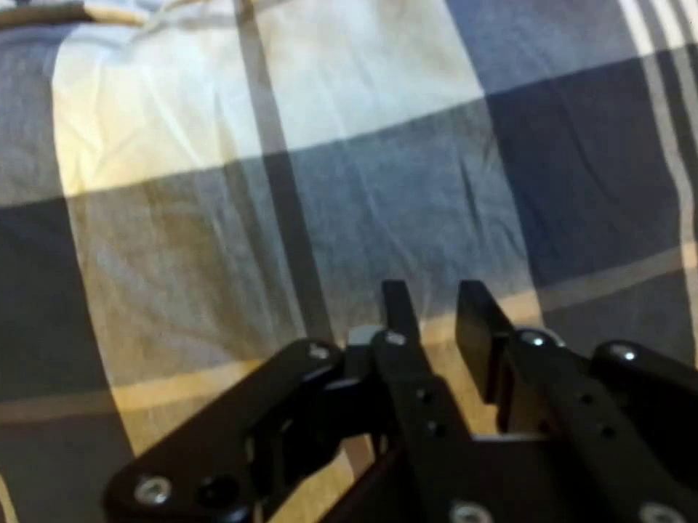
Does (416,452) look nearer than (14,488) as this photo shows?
Yes

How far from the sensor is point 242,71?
210 mm

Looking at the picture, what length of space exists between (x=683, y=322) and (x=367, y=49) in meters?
0.158

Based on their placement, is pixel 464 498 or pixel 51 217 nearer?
pixel 464 498

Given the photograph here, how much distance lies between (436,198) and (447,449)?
0.126 m

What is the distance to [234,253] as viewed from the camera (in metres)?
0.198

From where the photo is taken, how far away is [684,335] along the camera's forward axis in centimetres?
20.4

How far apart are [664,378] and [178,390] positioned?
0.162 m

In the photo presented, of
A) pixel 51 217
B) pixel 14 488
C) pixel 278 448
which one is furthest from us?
pixel 14 488

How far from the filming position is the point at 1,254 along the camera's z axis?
19.7 centimetres

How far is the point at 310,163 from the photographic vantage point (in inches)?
7.80

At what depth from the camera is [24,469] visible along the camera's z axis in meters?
0.219

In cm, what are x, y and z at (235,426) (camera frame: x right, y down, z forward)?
(-2.0, 3.0, 9.5)

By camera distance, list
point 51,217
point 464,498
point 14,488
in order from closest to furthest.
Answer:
point 464,498
point 51,217
point 14,488

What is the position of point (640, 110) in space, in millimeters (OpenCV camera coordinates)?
(108, -56, 201)

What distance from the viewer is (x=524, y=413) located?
0.112 m

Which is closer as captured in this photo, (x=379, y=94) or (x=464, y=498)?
(x=464, y=498)

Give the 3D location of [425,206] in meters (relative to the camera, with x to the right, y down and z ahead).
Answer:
(0.028, -0.020, 0.197)

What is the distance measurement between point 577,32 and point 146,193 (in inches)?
6.80

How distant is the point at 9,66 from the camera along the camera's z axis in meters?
0.210

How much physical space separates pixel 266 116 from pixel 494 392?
0.425 ft

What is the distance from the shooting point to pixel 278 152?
19.9 centimetres
